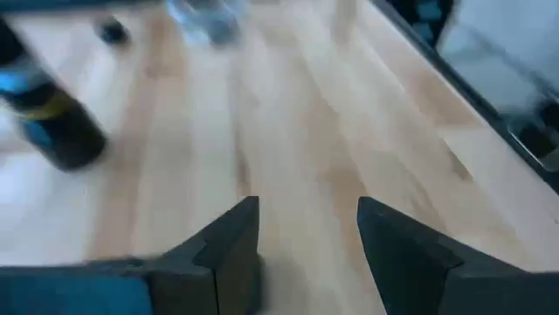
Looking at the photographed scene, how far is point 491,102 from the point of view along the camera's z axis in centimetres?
26.7

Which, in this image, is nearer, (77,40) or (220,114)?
(220,114)

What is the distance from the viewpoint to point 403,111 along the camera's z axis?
270 mm

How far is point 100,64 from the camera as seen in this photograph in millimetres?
343

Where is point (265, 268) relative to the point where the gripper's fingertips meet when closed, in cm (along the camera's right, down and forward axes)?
(-1.9, 4.5, 5.8)

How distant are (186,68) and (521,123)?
344 mm

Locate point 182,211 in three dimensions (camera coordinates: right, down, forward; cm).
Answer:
(-7.0, 3.6, 19.9)

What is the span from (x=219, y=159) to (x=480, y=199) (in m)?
0.194

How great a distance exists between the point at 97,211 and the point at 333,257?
16.8 cm

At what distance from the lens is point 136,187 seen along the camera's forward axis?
21.5 centimetres

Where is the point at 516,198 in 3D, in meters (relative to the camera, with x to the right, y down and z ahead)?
(0.161, 0.026, 0.192)

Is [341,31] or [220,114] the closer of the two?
[220,114]

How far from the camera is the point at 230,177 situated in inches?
8.66

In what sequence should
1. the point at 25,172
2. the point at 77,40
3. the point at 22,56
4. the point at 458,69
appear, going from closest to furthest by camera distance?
the point at 22,56 → the point at 25,172 → the point at 458,69 → the point at 77,40

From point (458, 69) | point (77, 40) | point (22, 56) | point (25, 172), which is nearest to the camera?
point (22, 56)

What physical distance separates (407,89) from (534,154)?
123mm

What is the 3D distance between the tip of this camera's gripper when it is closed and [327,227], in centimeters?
8.1

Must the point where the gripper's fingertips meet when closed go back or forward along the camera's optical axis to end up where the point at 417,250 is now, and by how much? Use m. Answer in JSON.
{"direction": "back", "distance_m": 0.043}

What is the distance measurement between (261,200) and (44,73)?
0.170m

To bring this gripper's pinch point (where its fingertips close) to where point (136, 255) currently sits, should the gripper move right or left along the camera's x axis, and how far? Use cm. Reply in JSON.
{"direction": "left", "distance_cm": 10.1}

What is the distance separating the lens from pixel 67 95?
0.672 ft

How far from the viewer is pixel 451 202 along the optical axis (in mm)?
192

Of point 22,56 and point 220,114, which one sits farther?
point 220,114

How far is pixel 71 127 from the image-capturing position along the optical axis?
0.681 ft

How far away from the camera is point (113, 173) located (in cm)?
22.6

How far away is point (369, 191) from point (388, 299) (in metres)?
0.128

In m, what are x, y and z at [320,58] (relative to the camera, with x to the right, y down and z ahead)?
(0.048, -0.125, 0.346)
